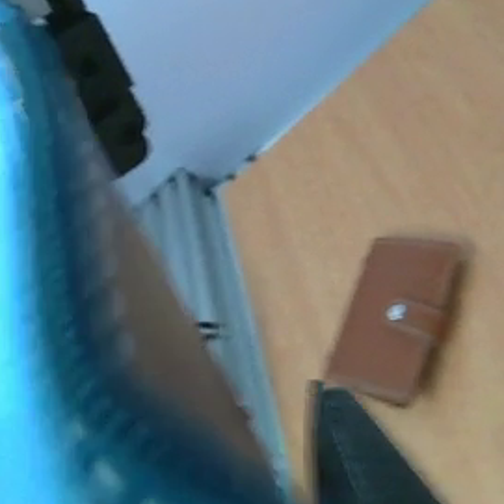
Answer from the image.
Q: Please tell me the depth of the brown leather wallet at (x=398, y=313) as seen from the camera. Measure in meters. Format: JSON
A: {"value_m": 0.462}
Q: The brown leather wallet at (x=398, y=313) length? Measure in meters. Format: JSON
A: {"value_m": 0.106}
